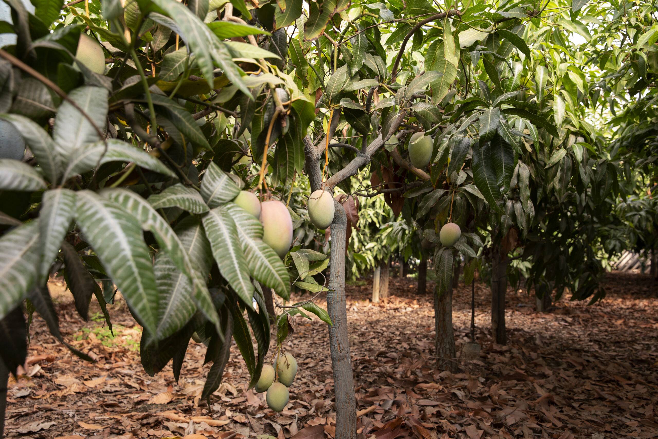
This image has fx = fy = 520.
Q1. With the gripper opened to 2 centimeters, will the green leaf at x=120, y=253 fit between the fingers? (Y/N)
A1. N

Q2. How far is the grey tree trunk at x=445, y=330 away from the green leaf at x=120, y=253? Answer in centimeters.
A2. 257.8

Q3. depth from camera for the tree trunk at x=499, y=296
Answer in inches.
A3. 140.2

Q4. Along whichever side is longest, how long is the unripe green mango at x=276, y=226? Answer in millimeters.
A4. 109

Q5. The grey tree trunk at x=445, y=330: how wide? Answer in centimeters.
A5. 10.6

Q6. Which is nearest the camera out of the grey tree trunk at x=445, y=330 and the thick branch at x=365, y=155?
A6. thick branch

